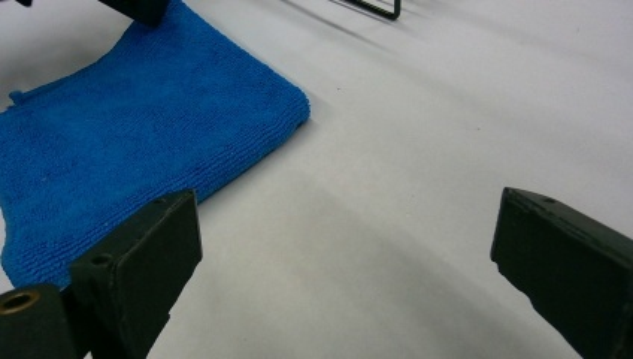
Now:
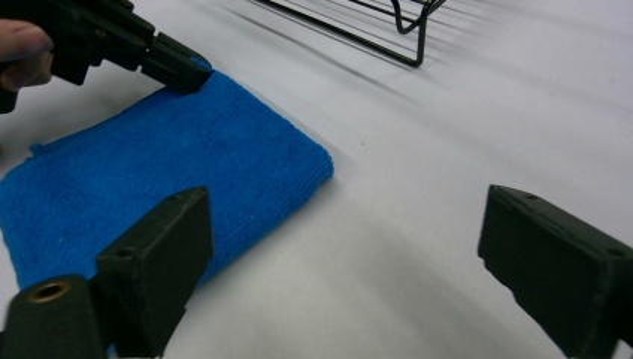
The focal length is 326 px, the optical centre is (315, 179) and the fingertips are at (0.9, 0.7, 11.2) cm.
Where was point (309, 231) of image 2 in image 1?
[287, 168]
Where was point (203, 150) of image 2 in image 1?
[184, 95]
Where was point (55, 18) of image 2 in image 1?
out of view
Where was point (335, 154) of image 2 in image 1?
[312, 98]
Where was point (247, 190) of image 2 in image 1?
[227, 129]
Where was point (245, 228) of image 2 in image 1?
[224, 162]
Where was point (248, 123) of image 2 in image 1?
[228, 69]
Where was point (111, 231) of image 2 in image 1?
[93, 169]
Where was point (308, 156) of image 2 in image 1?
[287, 98]
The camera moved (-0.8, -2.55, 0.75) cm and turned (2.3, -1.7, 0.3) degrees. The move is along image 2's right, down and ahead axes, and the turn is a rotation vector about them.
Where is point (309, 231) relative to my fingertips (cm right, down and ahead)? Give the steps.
Match in image 1: (287, 168)
Lens distortion: small
Without the rotation = (287, 168) rotated by (-2.3, 1.7, -0.3) degrees = (297, 181)
Parallax in y = 181 − 231 = -50 px
Pixels from centre = 181 − 179 = 2 px
Depth = (focal length × move down − pixels from centre × move ahead) / parallax = (326 × (-2.55) − 2 × 0.75) / (-50) = (-831.3 − 1.5) / (-50) = -832.8 / (-50) = 16.7 cm
Right of the camera = (x − centre x) × depth / focal length = (309 − 315) × 16.7 / 326 = -0.3 cm
Down from the camera = (y − centre y) × depth / focal length = (231 − 179) × 16.7 / 326 = 2.7 cm
From the fingertips = (right, down, depth) − fingertips = (-0.3, 2.7, 16.7) − (0.9, 0.7, 11.2) = (-1.2, 2.0, 5.5) cm
Between the fingers? no
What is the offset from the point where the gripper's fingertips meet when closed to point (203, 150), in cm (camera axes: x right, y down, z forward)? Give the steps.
Match in image 1: (184, 95)
Lens distortion: small
Without the rotation = (184, 95) rotated by (-2.3, 1.7, -0.3) degrees = (196, 110)
Parallax in y = 110 − 150 = -40 px
Pixels from centre = 110 − 179 = -69 px
Depth = (focal length × move down − pixels from centre × move ahead) / parallax = (326 × (-2.55) − (-69) × 0.75) / (-40) = (-831.3 − (-51.75)) / (-40) = -779.55 / (-40) = 19.5 cm
Right of the camera = (x − centre x) × depth / focal length = (203 − 315) × 19.5 / 326 = -6.7 cm
Down from the camera = (y − centre y) × depth / focal length = (150 − 179) × 19.5 / 326 = -1.7 cm
From the fingertips = (right, down, depth) − fingertips = (-6.7, -1.7, 19.5) − (0.9, 0.7, 11.2) = (-7.6, -2.4, 8.3) cm
Between the fingers? no
